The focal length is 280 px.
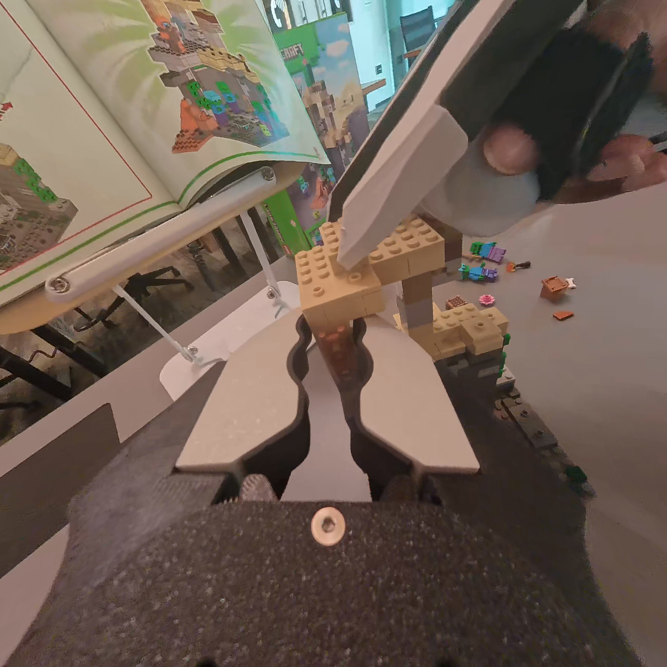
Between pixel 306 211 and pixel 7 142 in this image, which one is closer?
pixel 7 142

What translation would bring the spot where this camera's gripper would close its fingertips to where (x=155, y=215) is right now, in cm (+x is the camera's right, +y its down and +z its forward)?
(-14.2, -8.6, 8.3)

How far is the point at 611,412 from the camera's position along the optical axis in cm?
20.3

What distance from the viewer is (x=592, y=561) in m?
0.156

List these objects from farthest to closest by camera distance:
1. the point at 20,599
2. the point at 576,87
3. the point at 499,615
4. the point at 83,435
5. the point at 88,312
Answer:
the point at 88,312, the point at 83,435, the point at 20,599, the point at 576,87, the point at 499,615

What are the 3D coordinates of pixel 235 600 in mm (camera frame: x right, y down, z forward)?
(-14, 39, 41)

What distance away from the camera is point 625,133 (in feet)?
0.328

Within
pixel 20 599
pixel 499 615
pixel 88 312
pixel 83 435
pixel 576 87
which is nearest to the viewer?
pixel 499 615

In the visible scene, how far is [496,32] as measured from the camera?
0.065 metres

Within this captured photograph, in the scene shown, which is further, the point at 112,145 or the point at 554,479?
the point at 112,145

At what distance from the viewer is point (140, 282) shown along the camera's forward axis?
6.572 ft

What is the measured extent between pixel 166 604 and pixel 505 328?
19.8 centimetres

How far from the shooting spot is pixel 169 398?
0.341 metres

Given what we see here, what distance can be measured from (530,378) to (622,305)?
0.404 feet

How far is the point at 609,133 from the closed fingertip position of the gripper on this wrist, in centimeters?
11.1

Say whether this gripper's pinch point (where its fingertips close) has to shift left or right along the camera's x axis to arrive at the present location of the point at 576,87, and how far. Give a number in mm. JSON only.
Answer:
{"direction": "right", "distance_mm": 62}

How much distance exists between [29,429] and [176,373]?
0.697ft

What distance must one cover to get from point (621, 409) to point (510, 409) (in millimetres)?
73

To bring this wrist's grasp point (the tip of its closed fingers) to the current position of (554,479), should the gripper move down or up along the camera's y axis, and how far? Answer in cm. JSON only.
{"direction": "down", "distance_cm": 10.5}

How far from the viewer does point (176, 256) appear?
2.709 meters

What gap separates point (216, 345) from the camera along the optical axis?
37.7cm

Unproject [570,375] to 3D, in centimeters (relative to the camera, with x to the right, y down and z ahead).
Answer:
(19.5, 3.4, 23.0)

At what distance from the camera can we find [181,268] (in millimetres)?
2463

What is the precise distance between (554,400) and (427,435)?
0.701 ft

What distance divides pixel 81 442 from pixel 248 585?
0.413 meters

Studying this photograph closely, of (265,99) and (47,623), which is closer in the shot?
(47,623)

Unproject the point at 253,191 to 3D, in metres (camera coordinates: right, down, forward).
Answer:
(-0.075, -0.133, 0.261)
